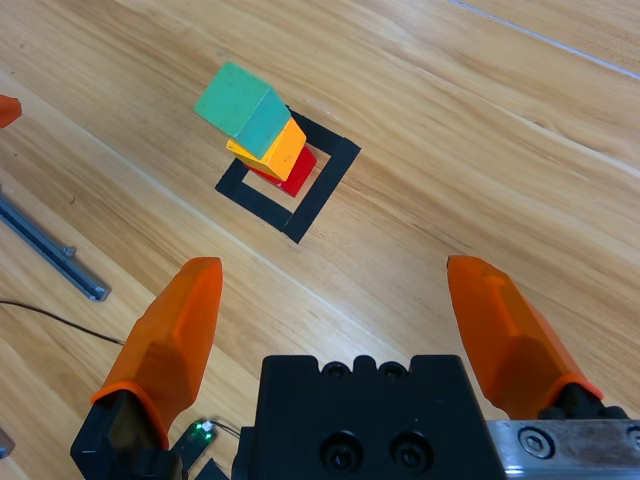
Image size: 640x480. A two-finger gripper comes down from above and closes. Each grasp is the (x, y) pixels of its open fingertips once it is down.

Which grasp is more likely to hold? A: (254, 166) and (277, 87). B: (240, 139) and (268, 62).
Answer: A

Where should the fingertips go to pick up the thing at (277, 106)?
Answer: [[211, 165], [282, 68]]

